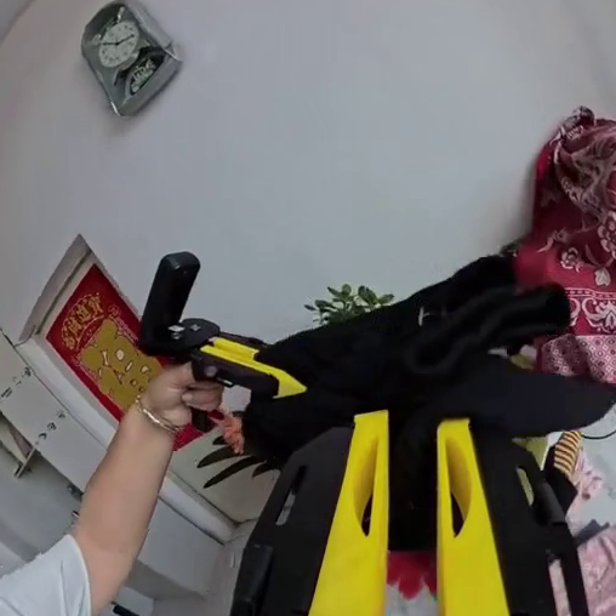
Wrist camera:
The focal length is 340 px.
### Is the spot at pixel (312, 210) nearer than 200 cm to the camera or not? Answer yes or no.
Yes

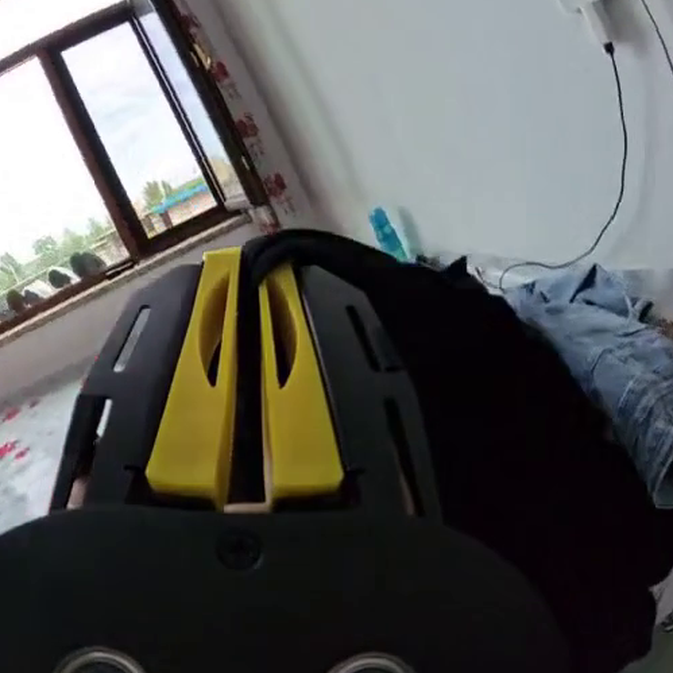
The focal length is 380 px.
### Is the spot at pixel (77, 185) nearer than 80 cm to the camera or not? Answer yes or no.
No

